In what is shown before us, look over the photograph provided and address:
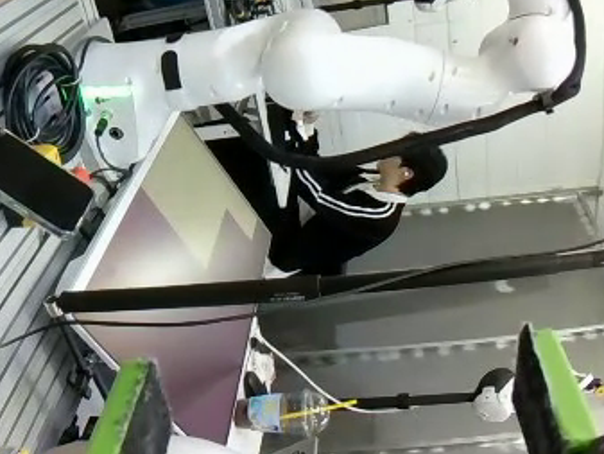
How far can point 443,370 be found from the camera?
3.405m

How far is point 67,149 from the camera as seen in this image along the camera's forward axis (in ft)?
2.755

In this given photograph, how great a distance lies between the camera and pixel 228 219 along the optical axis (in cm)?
123.2

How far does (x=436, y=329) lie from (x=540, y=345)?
3599mm

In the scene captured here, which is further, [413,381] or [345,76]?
[413,381]

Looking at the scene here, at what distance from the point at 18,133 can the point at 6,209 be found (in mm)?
96

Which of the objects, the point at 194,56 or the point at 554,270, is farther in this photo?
the point at 194,56

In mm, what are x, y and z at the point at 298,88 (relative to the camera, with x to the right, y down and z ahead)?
(-3, -179, 832)

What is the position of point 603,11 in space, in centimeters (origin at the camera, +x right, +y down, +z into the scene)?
(168.3, -113.8, 317.7)

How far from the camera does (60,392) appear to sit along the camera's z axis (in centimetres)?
79.9

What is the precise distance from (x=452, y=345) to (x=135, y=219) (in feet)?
9.383

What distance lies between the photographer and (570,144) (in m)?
3.627

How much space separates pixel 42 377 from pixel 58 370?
0.037 m

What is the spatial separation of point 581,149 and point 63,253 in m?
3.468

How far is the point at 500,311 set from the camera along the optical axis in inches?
142.83

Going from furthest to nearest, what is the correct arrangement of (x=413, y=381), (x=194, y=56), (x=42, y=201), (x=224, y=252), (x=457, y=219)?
(x=457, y=219) → (x=413, y=381) → (x=224, y=252) → (x=194, y=56) → (x=42, y=201)

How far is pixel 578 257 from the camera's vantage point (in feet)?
1.875

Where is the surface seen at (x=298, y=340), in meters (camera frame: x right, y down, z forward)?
(-0.014, 0.652, 3.719)

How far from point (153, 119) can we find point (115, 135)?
6.8 cm

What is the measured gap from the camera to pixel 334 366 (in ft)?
11.601

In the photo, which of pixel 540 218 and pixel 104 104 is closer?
pixel 104 104

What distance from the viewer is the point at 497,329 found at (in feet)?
11.610

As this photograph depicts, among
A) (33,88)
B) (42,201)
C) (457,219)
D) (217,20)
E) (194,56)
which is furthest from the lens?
(457,219)
